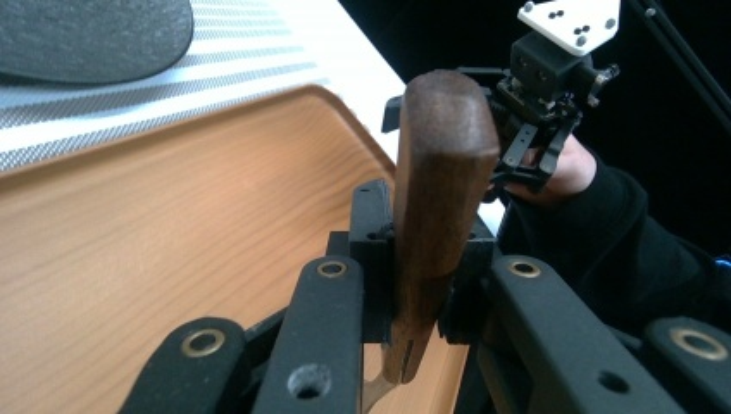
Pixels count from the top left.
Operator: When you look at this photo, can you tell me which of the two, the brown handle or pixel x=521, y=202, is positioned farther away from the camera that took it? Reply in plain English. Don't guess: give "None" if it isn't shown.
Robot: Between the brown handle and pixel x=521, y=202, the object deeper in the scene is pixel x=521, y=202.
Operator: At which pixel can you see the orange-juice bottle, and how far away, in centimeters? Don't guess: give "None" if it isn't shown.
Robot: None
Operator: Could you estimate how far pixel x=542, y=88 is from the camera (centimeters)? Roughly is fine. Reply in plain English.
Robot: Pixel x=542, y=88 is at a depth of 25 centimetres.
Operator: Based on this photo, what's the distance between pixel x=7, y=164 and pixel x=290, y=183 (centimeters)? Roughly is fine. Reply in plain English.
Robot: The segment joining pixel x=7, y=164 and pixel x=290, y=183 has a length of 16 centimetres.
